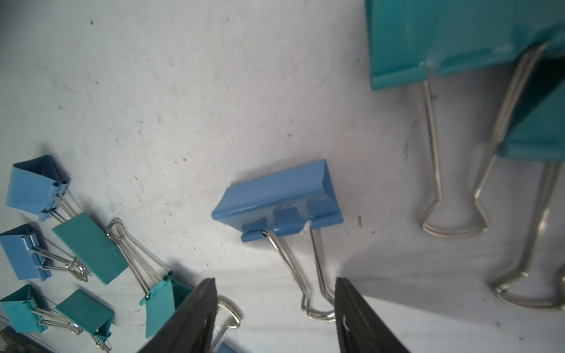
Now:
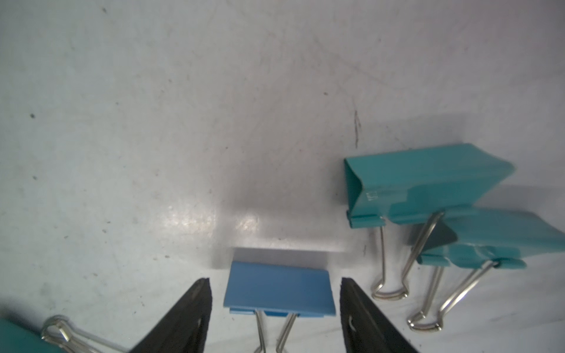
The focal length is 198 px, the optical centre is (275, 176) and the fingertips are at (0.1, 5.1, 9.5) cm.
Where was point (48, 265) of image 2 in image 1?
[108, 168]
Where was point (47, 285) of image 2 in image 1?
[109, 187]
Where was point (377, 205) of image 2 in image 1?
[413, 44]
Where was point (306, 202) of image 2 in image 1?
[317, 78]
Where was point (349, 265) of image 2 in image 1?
[382, 175]
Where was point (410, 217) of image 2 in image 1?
[479, 61]
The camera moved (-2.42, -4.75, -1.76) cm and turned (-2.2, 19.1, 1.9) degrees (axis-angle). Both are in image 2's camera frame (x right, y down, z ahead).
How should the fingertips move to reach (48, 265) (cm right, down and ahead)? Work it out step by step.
Same point in image 1: (108, 168)
Lens distortion: small
Without the rotation = (108, 168) rotated by (2.2, -19.1, -1.9) degrees = (-59, 164)
Parallax in x = -59 - 48 = -107 px
Pixels from centre = -59 - 275 = -334 px
Depth = (focal length * move right - pixels from centre * move ahead) / parallax = (198 * (-2.42) - (-334) * (-1.76)) / (-107) = (-479.16 - 587.84) / (-107) = -1067 / (-107) = 10.0 cm
Right of the camera ≈ -11.5 cm
Down from the camera ≈ 4.2 cm
Offset = (right, down, depth) - fingertips = (-11.5, 4.2, 10.0) - (0.1, 5.1, 9.5) = (-11.6, -0.9, 0.5) cm
Between the fingers? no
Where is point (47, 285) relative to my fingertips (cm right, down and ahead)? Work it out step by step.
Same point in image 1: (109, 187)
Lens distortion: small
Without the rotation = (109, 187) rotated by (2.2, -19.1, -1.9) degrees = (-54, 192)
Parallax in x = -54 - 47 = -101 px
Pixels from centre = -54 - 275 = -329 px
Depth = (focal length * move right - pixels from centre * move ahead) / parallax = (198 * (-2.42) - (-329) * (-1.76)) / (-101) = (-479.16 - 579.04) / (-101) = -1058.2 / (-101) = 10.5 cm
Right of the camera ≈ -12.1 cm
Down from the camera ≈ 5.4 cm
Offset = (right, down, depth) - fingertips = (-12.1, 5.4, 10.5) - (0.1, 5.1, 9.5) = (-12.2, 0.3, 1.0) cm
Between the fingers? no
